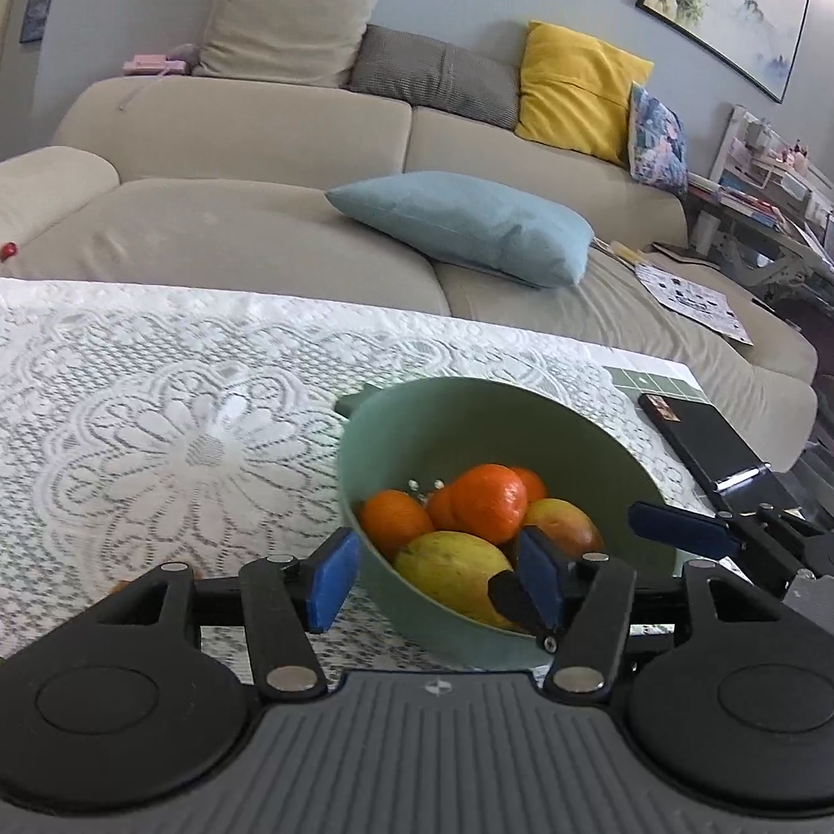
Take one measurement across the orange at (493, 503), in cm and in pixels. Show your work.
True size ≈ 4.4 cm
Endpoints: (451, 484), (523, 516)
Size in the image = √((523 - 451)² + (516 - 484)²) = 79 px
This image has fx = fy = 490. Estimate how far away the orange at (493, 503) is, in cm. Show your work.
Distance = focal length · true size / size in the image = 490 · 4.4 / 79 = 27.3 cm
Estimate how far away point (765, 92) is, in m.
1.270
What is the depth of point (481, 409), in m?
0.334
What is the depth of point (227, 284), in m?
0.551
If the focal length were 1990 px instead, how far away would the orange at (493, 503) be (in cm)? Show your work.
Distance = focal length · true size / size in the image = 1990 · 4.4 / 79 = 110.8 cm
